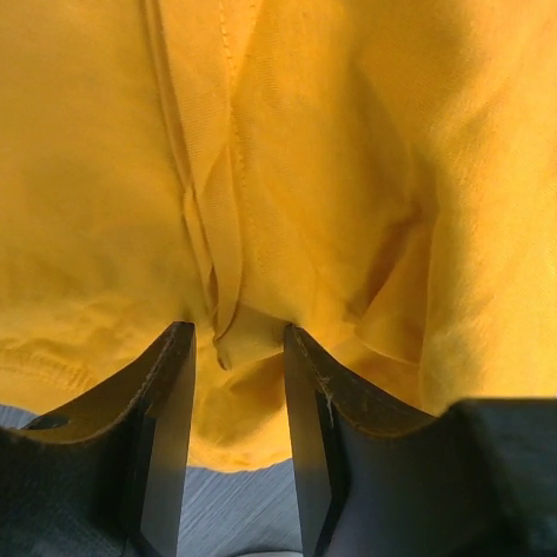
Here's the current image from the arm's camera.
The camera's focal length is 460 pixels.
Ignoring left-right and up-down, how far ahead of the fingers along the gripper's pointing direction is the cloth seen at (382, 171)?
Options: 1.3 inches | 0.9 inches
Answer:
0.9 inches
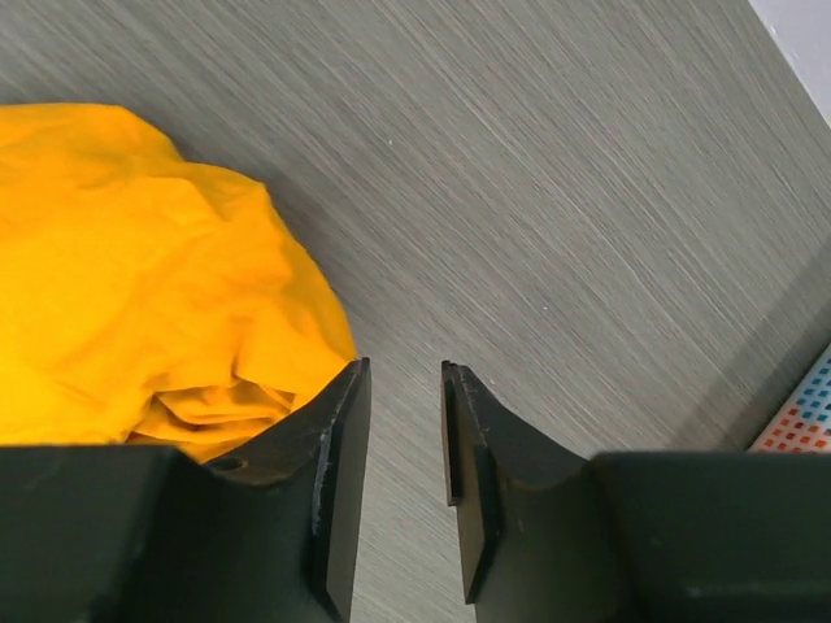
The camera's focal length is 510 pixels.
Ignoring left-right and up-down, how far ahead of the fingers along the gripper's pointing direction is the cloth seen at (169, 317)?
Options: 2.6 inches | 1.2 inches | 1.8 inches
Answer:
2.6 inches
